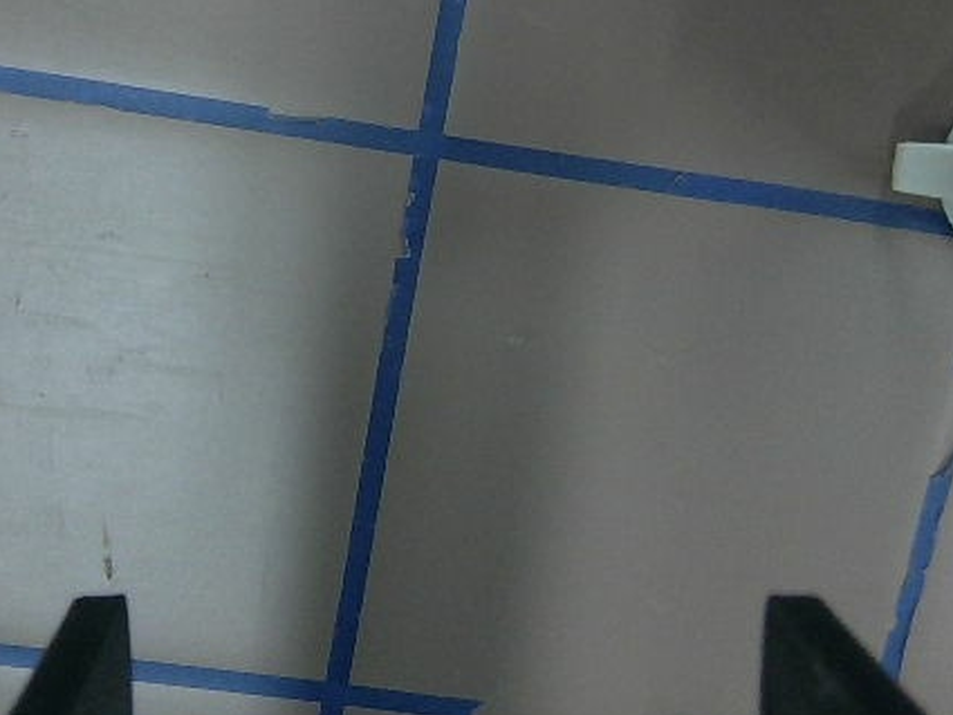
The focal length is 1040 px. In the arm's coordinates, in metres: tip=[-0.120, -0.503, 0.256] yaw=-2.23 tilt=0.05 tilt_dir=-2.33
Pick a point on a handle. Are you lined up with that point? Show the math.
Handle: pixel (947, 171)
Spot straight below the gripper: (362, 314)
Offset right in the picture: about 0.207 m
Offset up in the picture: about 0.056 m
Picture right, in the arm's axes = (cos(yaw), sin(yaw)) = (cos(-2.23), sin(-2.23)) = (-0.612, -0.790)
Picture up, in the arm's axes = (-sin(yaw), cos(yaw)) = (0.790, -0.612)
Move = offset right * picture right + offset up * picture up = 0.207 * (-0.612, -0.790) + 0.056 * (0.790, -0.612) = (-0.082, -0.198) m
Goal = tip + move = (-0.120, -0.503) + (-0.082, -0.198) = (-0.202, -0.701) m
Distance to move = sqrt((-0.082)^2 + (-0.198)^2) = 0.214 m
Lined up (within 0.02 m)? 0.214 >= 0.02, so no
